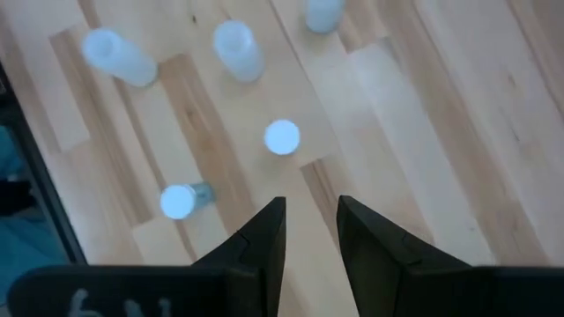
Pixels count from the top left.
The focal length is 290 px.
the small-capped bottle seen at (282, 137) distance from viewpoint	0.215 m
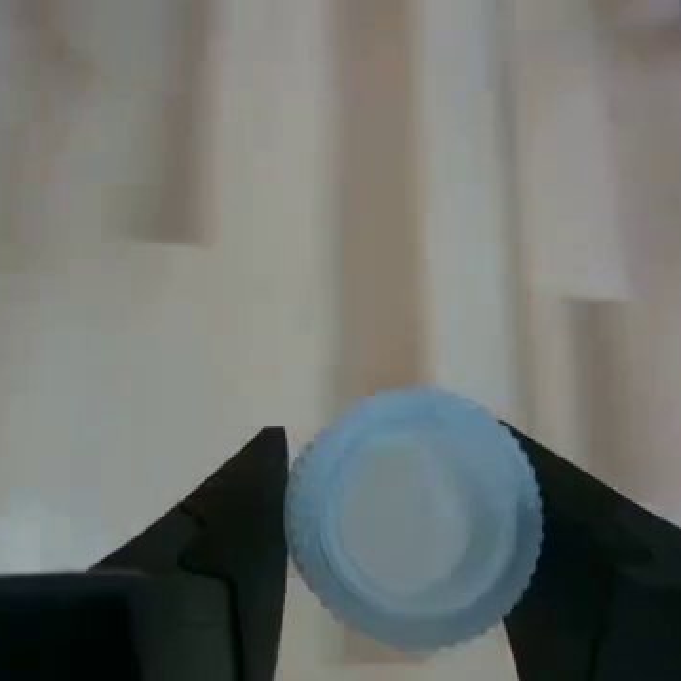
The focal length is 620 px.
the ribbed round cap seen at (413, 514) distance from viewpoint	0.074 m
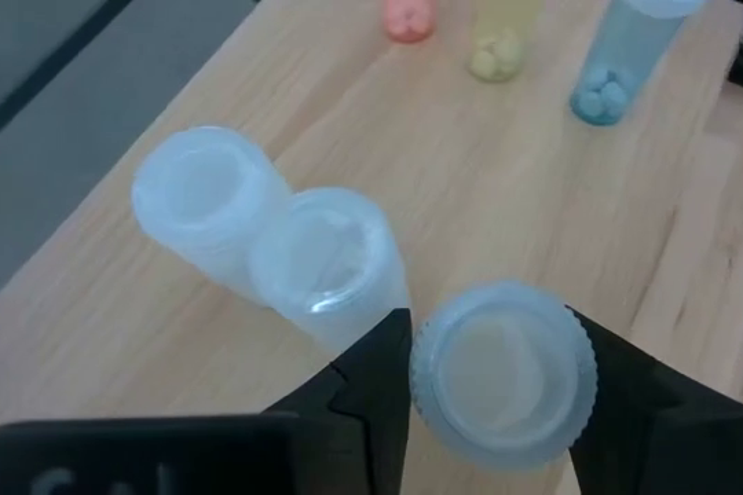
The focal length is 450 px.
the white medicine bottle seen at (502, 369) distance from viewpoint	0.073 m
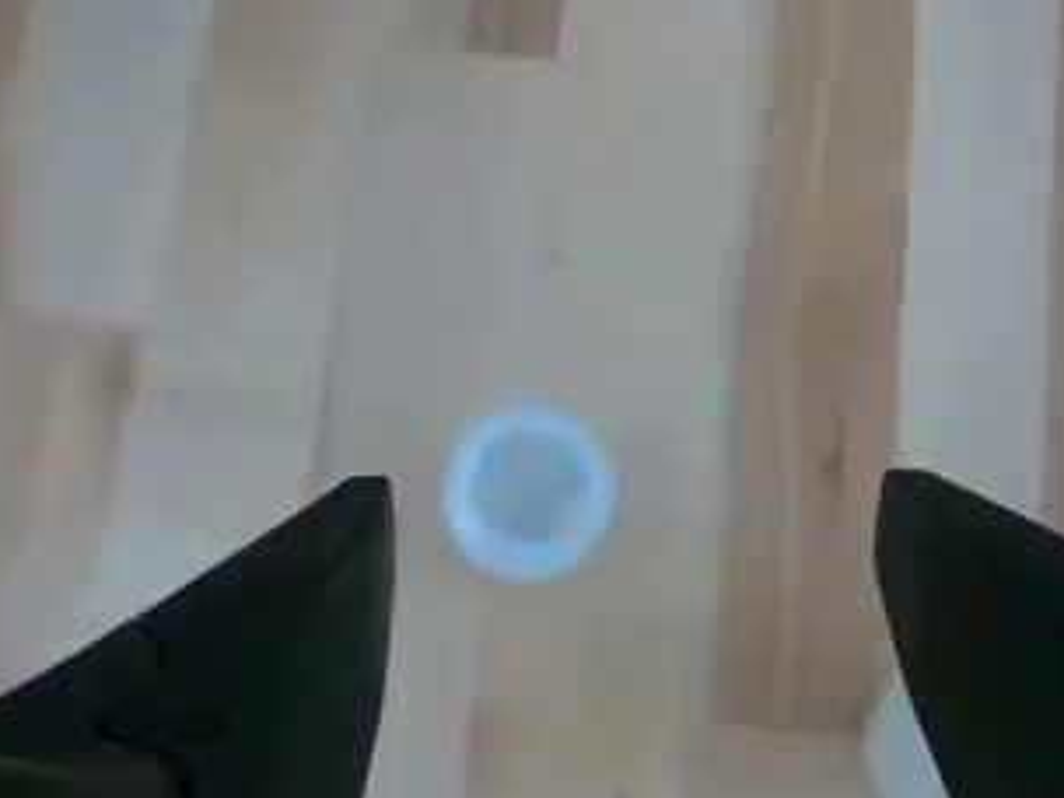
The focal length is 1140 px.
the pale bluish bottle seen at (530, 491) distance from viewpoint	0.202 m
